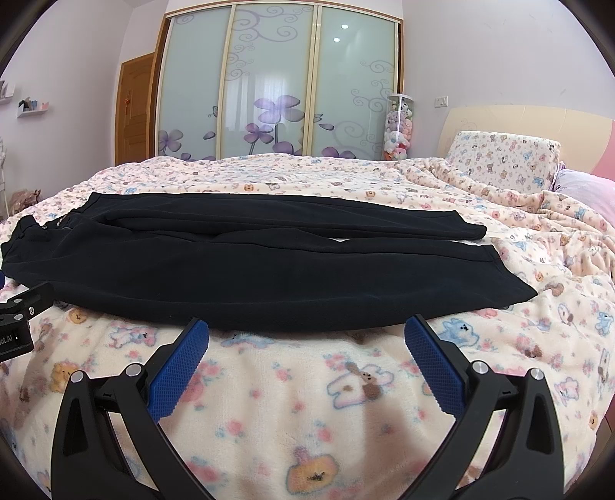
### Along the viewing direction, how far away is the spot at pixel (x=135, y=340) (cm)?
13.1 centimetres

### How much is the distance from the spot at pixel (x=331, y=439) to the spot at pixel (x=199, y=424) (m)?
0.066 metres

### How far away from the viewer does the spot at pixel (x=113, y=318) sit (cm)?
14.6 centimetres

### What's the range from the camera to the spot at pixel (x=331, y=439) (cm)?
8.8 centimetres

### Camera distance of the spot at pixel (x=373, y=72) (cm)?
180.1 centimetres

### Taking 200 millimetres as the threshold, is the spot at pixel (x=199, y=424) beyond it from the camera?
no

